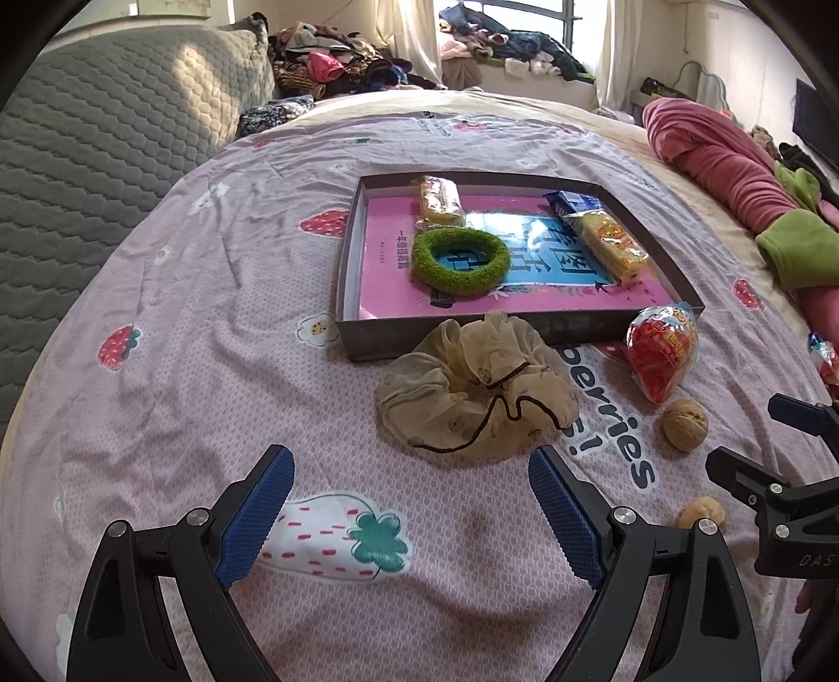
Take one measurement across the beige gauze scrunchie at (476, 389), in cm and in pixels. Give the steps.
Real span ~ 7.9 cm
Edge pixels: (439, 324), (505, 456)
Span in pixels = sqrt((505 - 439)**2 + (456 - 324)**2) = 148 px
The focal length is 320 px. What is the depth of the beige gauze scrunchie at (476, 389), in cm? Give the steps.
Distance = focal length * real span / span in pixels = 320 * 7.9 / 148 = 17.1 cm
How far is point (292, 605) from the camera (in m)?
0.112
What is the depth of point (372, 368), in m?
0.206
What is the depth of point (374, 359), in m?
0.211
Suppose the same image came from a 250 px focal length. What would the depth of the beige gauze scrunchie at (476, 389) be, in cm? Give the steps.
Distance = focal length * real span / span in pixels = 250 * 7.9 / 148 = 13.3 cm
